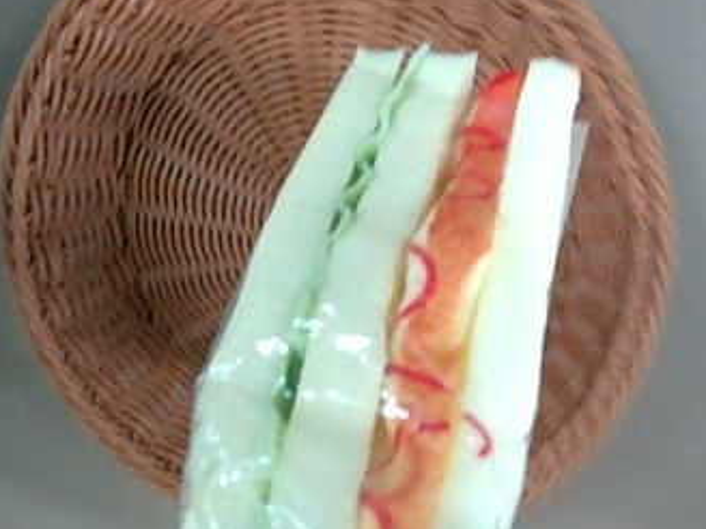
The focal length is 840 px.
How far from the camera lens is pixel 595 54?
31.4cm

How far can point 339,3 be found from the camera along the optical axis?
370mm

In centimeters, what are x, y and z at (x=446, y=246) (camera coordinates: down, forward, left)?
(-0.3, 12.4, -1.4)

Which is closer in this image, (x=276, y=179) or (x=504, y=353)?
(x=504, y=353)

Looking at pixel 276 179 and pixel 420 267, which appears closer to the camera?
pixel 420 267

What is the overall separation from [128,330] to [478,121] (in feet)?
1.058

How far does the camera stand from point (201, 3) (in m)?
0.375

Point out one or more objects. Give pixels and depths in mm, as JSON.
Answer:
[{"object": "sandwich", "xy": [377, 459], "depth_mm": 112}, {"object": "basket", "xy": [162, 155], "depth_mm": 409}]

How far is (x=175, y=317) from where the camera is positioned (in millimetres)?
431

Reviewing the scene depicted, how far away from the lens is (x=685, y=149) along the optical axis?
1.209ft

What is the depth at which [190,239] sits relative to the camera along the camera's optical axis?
417 mm

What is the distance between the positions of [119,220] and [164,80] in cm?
7.4

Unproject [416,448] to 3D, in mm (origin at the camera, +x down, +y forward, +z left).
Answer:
(25, 112, -9)

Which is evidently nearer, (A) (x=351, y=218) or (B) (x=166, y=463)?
(A) (x=351, y=218)

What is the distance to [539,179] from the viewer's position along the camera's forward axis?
0.429ft

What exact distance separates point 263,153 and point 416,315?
0.286 meters

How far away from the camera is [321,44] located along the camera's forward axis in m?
0.378
